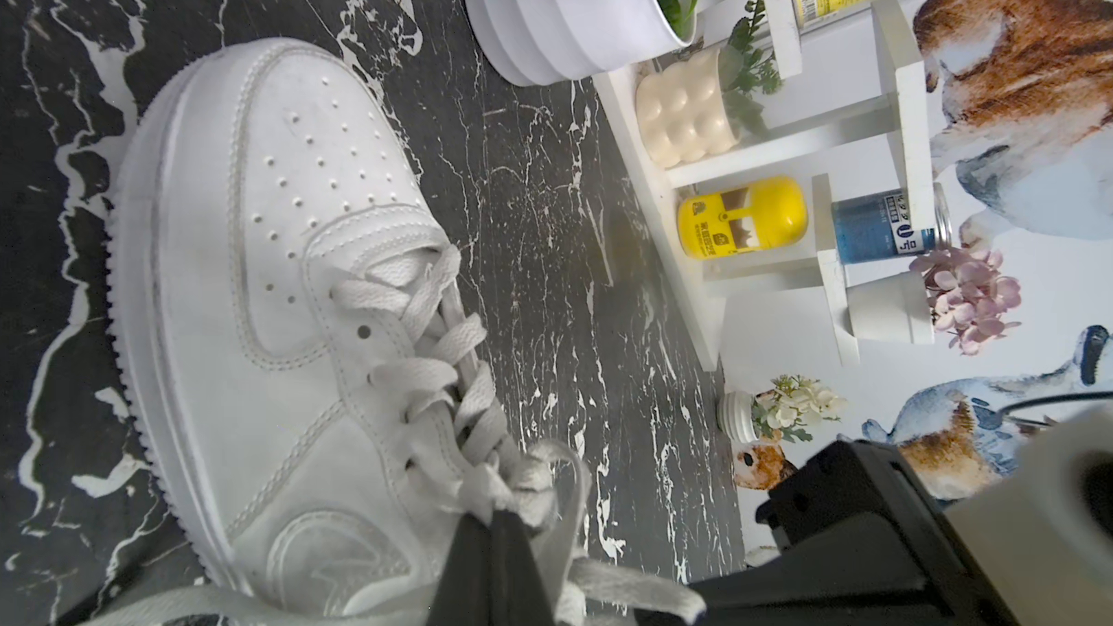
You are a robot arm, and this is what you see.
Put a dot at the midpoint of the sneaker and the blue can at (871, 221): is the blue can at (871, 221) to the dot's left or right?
Right.

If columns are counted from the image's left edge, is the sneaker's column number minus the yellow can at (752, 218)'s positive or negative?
Negative.

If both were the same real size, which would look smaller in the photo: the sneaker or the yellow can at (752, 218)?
The yellow can.

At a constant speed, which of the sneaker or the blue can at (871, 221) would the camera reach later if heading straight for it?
The blue can.

